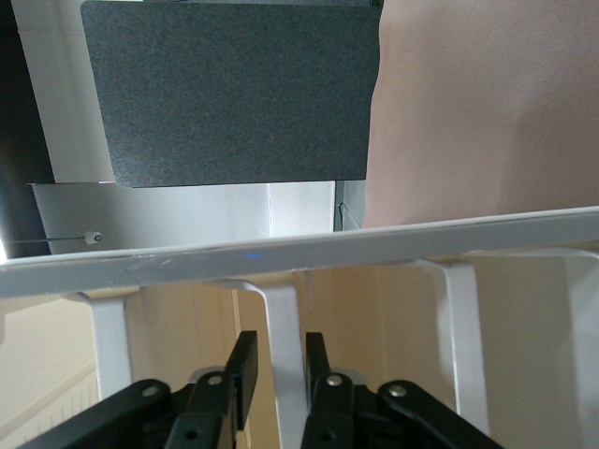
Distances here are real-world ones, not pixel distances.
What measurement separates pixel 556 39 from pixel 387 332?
202mm

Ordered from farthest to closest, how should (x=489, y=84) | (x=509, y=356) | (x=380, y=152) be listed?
(x=380, y=152), (x=489, y=84), (x=509, y=356)

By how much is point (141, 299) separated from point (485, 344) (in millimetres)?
149

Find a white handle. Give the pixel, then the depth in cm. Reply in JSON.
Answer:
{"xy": [281, 327], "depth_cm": 12.6}

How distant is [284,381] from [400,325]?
0.12 meters

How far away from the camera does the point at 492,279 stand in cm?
16.4

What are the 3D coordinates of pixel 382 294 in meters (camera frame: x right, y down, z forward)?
(0.061, 0.050, 0.278)

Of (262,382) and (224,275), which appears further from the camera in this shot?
(262,382)

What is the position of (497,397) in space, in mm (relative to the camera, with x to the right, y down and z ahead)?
(97, 84, 179)

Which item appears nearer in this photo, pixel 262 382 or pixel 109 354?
pixel 109 354

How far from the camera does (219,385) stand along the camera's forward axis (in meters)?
0.12

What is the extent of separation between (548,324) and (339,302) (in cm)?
15.8

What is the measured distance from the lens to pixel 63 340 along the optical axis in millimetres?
197

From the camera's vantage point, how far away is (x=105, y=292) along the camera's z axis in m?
0.13

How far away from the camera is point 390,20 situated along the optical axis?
46.4 centimetres

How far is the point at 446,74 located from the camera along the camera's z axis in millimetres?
330

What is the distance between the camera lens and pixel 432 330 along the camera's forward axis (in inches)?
6.50

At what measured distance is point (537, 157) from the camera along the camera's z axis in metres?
0.22
